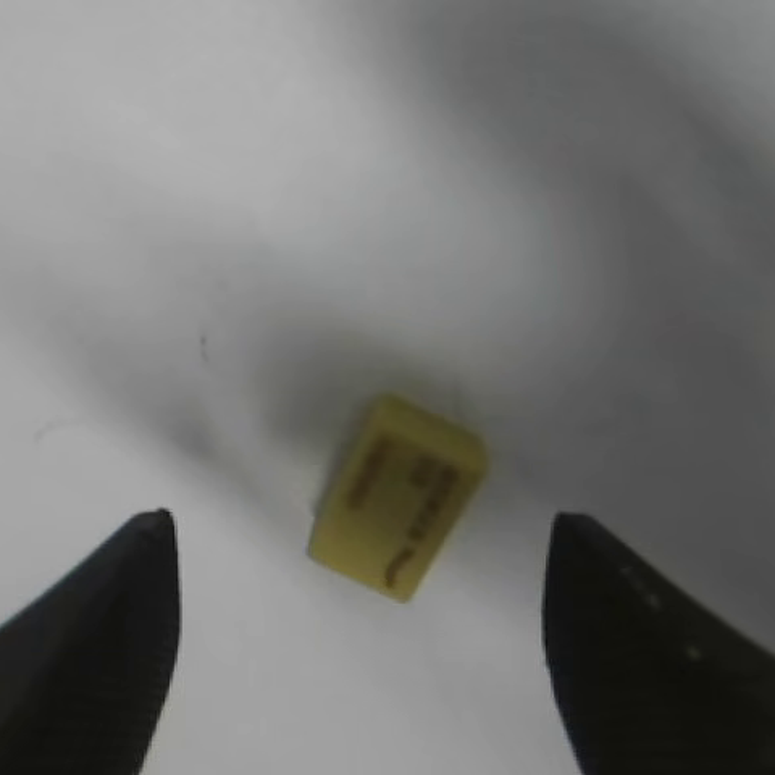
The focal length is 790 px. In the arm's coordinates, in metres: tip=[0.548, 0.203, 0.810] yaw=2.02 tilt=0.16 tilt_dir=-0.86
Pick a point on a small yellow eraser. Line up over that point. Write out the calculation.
Small yellow eraser: pixel (397, 498)
Where the gripper would land: (379, 496)
Offset right in the image ≈ 0.004 m
Offset up in the image ≈ 0.000 m
Image right, in the arm's axes = (cos(yaw), sin(yaw)) = (cos(2.02), sin(2.02)) = (-0.434, 0.901)
Image up, in the arm's axes = (-sin(yaw), cos(yaw)) = (-0.901, -0.434)
Move = offset right * image right + offset up * image up = 0.004 * (-0.434, 0.901) + 0.000 * (-0.901, -0.434) = (-0.002, 0.004) m
Goal = tip + move = (0.548, 0.203) + (-0.002, 0.004) = (0.546, 0.207) m
Length of the move = sqrt((-0.002)^2 + 0.004^2) = 0.004 m
Lined up already (within 0.02 m)? 0.004 < 0.02, so yes
